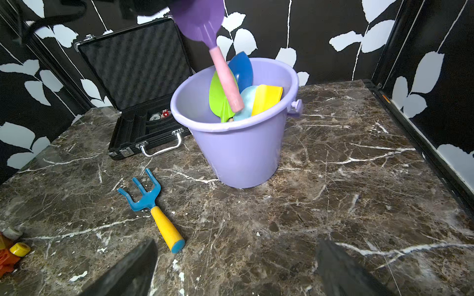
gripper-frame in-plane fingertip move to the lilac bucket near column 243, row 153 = Right: 12 mm / down: 30 mm.
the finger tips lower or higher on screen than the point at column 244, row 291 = Higher.
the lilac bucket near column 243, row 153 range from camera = 260 mm.
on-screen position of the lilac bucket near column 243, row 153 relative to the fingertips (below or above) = Above.
